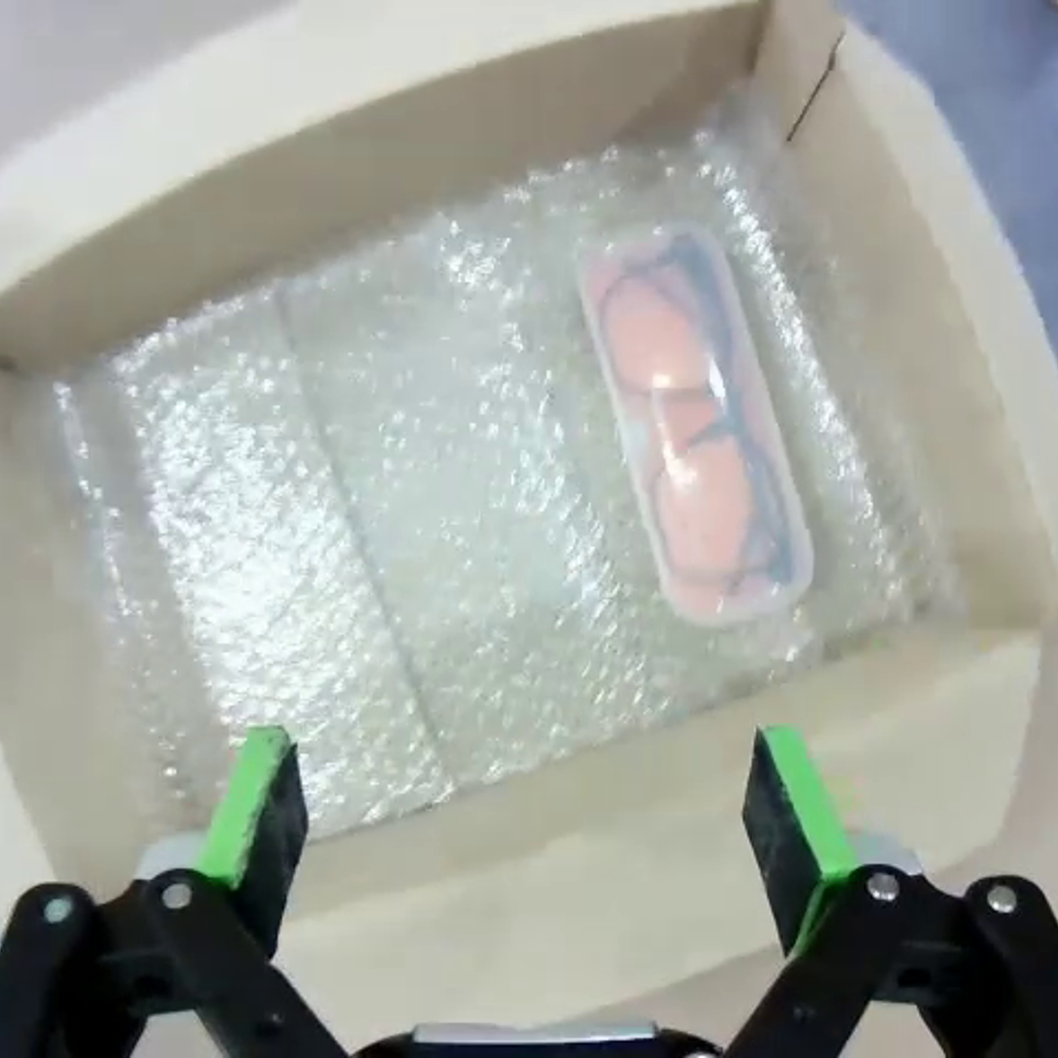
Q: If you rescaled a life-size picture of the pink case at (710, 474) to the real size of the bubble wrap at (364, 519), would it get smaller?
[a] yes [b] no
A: b
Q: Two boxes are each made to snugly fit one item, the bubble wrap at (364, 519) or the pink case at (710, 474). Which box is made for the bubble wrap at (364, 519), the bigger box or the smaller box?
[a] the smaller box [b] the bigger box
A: b
